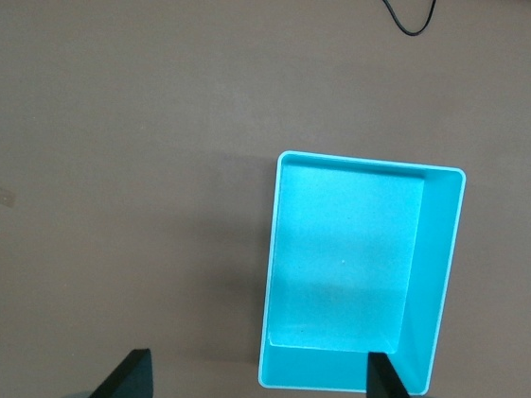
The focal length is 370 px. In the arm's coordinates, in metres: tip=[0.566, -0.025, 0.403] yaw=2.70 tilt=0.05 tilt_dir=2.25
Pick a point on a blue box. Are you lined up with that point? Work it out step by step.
Blue box: pixel (365, 227)
Going straight down, the gripper lands at: (266, 231)
Offset right in the image: about 0.154 m
Offset up in the image: about 0.003 m
Image right, in the arm's axes = (cos(yaw), sin(yaw)) = (cos(2.70), sin(2.70)) = (-0.904, 0.427)
Image up, in the arm's axes = (-sin(yaw), cos(yaw)) = (-0.427, -0.904)
Move = offset right * image right + offset up * image up = 0.154 * (-0.904, 0.427) + 0.003 * (-0.427, -0.904) = (-0.140, 0.063) m
New position = tip + move = (0.566, -0.025) + (-0.140, 0.063) = (0.426, 0.038) m
Length of the move = sqrt((-0.140)^2 + 0.063^2) = 0.154 m
Lined up (within 0.02 m)? 0.154 >= 0.02, so no
